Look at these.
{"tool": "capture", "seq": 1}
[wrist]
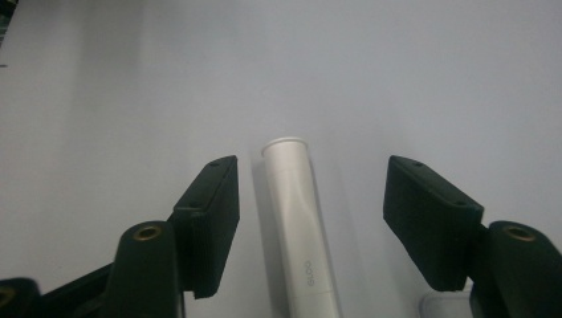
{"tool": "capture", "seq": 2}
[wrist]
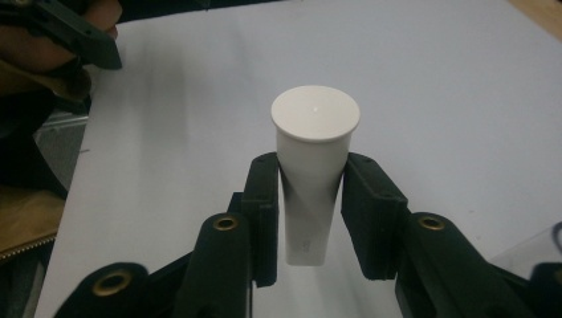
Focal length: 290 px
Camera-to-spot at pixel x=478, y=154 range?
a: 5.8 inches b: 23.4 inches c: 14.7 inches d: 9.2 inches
d
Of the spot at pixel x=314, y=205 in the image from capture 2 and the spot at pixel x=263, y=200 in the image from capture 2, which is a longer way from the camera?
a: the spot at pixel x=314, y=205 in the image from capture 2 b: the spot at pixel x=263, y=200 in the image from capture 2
a
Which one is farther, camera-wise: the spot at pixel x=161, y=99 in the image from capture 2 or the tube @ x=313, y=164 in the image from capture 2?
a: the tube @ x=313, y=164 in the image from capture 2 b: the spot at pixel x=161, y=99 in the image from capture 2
b
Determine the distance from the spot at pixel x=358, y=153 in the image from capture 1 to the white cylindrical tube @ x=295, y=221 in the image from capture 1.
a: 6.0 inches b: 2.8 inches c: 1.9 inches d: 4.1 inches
b
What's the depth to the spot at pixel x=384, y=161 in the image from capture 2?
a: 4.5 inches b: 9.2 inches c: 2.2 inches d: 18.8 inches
b
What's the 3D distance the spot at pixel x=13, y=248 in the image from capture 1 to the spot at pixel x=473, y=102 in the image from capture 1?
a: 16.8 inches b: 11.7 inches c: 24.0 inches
b
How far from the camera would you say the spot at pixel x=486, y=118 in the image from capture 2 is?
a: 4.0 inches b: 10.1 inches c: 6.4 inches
b
